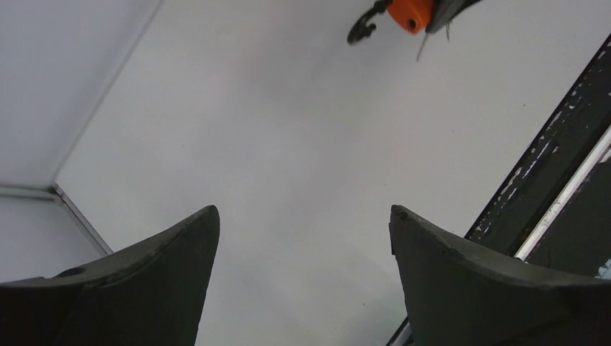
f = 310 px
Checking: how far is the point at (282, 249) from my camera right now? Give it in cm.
Roughly 45.8 cm from the viewpoint.

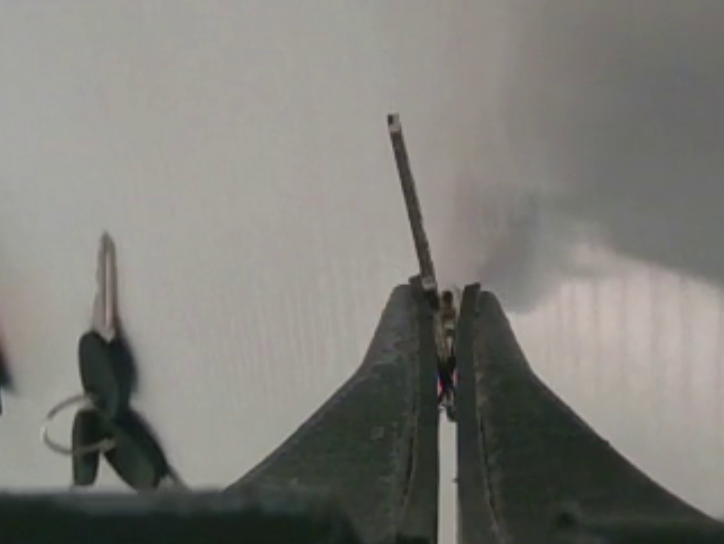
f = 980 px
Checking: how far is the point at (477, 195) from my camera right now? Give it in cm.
Roughly 16.8 cm from the viewpoint.

